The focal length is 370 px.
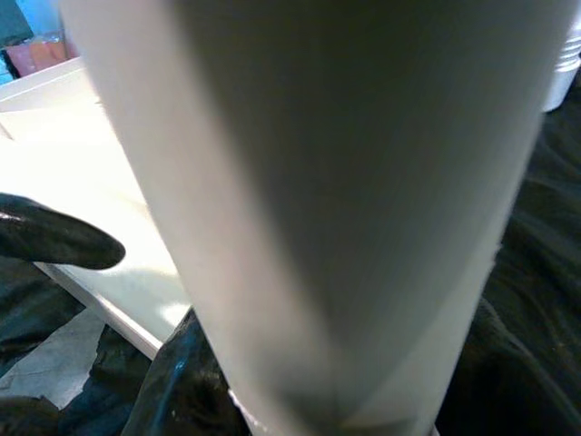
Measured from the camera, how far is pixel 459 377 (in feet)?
0.206

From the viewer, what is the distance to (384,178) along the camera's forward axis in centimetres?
4.7

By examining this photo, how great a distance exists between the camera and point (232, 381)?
2.46 inches

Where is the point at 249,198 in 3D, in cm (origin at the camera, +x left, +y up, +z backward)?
(0.6, 0.2, -5.0)

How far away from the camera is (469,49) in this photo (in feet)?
0.138

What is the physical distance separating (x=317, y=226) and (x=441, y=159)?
18 millimetres

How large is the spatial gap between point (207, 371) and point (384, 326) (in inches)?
1.20

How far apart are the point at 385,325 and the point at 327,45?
41mm

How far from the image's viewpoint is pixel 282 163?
0.151 ft

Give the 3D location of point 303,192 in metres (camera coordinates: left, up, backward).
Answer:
(-0.002, 0.003, -0.047)

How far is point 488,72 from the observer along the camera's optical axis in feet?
0.145

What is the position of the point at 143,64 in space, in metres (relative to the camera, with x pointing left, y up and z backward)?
(0.019, 0.020, -0.048)

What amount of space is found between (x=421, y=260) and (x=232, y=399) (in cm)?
4.0

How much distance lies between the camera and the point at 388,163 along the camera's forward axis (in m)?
0.046

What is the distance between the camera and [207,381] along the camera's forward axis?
0.062 meters

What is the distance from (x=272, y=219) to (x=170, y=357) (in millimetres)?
32

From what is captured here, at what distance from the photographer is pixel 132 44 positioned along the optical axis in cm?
4.7
